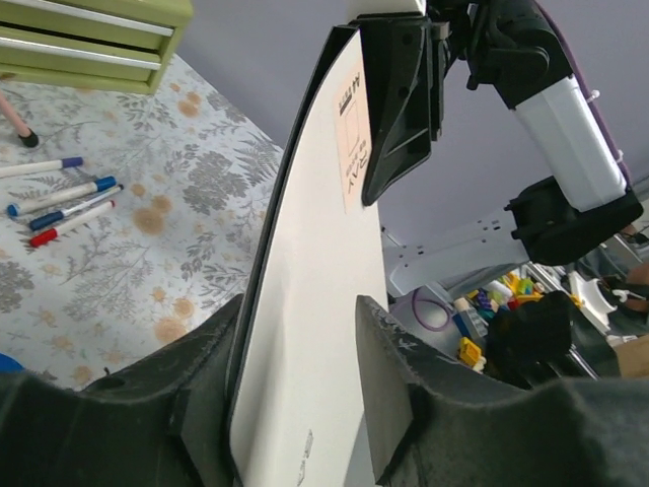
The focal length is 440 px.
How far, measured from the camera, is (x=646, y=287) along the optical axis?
136.3cm

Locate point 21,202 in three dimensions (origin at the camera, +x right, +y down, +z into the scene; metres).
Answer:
(-0.372, -0.051, 0.519)

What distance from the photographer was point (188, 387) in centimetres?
7.0

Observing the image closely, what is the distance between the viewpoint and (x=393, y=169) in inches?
12.96

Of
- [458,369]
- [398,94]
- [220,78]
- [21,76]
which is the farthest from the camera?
[220,78]

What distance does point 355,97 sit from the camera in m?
0.256

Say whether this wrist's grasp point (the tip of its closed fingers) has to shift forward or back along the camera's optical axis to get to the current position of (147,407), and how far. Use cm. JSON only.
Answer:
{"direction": "back", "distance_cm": 9.8}

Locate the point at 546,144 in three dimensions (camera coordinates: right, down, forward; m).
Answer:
(0.222, -0.099, 0.444)

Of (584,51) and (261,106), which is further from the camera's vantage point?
(261,106)

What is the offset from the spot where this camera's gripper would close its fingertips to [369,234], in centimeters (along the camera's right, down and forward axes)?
(4.0, -2.7, 16.9)

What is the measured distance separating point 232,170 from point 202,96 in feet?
0.601

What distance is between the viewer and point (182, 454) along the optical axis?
0.211 ft

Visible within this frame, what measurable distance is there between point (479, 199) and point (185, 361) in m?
0.875

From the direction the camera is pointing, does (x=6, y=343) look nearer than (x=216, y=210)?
Yes

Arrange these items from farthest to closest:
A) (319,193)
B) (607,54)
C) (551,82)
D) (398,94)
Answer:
(607,54) > (551,82) > (398,94) > (319,193)

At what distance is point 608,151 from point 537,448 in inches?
19.79

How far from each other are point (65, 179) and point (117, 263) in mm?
141

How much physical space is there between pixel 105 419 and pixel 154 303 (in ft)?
1.858

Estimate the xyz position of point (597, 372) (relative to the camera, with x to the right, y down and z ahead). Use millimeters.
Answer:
(498, 236, 802)

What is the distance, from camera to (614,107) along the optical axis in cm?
71.1

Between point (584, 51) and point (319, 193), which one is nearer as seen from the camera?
point (319, 193)

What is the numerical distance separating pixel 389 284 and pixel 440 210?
34.0 cm

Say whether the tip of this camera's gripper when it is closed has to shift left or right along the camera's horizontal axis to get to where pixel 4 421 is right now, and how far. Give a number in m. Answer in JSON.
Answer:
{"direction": "left", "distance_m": 0.017}

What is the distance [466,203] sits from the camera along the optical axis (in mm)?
899

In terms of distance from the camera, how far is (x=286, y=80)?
0.866 meters

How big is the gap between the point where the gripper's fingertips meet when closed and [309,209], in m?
0.047

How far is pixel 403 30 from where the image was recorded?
11.30 inches
